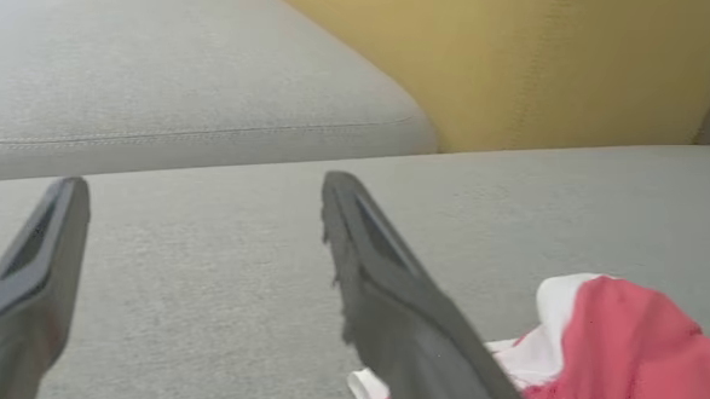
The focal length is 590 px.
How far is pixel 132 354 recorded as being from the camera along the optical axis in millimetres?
257

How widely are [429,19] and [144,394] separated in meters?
0.638

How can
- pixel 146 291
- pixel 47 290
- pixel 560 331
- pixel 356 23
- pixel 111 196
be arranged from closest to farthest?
pixel 47 290, pixel 560 331, pixel 146 291, pixel 111 196, pixel 356 23

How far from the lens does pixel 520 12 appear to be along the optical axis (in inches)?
26.00

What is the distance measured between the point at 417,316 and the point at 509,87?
651 mm

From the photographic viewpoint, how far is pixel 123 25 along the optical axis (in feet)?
2.279

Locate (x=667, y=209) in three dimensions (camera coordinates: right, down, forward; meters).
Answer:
(0.218, 0.005, 0.490)

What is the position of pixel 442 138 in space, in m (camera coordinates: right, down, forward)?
(0.103, -0.077, 0.776)

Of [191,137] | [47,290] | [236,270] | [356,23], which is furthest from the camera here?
[356,23]

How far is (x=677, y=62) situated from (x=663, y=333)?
1.819ft

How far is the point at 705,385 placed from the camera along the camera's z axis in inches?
9.85

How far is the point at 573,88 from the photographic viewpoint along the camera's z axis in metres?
0.690

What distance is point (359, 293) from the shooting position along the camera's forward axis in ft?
0.285

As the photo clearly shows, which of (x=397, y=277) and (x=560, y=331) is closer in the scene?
(x=397, y=277)

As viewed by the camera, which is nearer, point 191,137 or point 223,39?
point 191,137

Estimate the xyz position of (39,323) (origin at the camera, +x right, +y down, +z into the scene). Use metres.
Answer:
(-0.041, 0.017, 0.072)

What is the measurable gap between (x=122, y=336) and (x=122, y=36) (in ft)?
1.648

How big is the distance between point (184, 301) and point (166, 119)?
0.311 meters

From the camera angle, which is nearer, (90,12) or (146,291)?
(146,291)

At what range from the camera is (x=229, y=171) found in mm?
432

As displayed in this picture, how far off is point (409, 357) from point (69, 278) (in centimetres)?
4.9

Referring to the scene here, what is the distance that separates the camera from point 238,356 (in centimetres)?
27.1

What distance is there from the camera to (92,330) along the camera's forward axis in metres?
0.263
